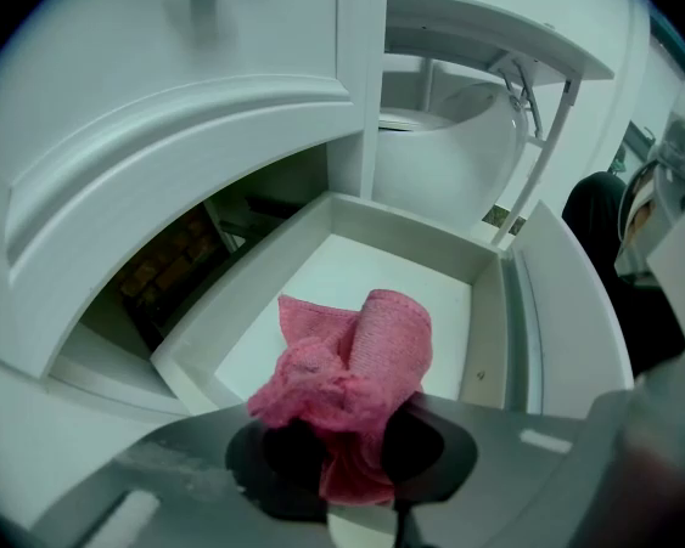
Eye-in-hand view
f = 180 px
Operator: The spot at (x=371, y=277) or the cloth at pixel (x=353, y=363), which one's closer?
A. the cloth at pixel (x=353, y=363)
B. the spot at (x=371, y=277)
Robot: A
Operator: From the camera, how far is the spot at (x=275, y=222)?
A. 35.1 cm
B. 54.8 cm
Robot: A
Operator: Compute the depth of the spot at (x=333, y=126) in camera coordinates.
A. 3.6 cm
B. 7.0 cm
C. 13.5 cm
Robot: C
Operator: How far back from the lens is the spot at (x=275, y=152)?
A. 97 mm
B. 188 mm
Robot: A
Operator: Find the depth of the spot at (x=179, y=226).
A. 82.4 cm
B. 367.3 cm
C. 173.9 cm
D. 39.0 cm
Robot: D
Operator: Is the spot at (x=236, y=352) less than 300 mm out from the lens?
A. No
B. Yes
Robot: B
